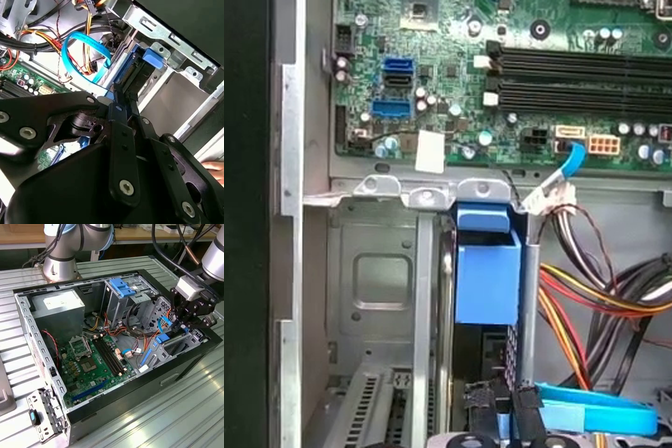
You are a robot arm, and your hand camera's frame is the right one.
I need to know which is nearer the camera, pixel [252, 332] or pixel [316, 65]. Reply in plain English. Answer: It looks like pixel [252, 332] is nearer.
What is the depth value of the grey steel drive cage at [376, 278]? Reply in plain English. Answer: It's 32.2 centimeters away.
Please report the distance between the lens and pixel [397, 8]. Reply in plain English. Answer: Estimated at 29.5 centimeters.
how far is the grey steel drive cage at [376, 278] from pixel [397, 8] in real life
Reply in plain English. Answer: It's about 16.5 centimeters.
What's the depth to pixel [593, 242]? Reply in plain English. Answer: 31.9 centimeters.
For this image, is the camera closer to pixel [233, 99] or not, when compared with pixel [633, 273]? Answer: yep
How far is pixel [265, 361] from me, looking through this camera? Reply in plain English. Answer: 15.0 centimeters.
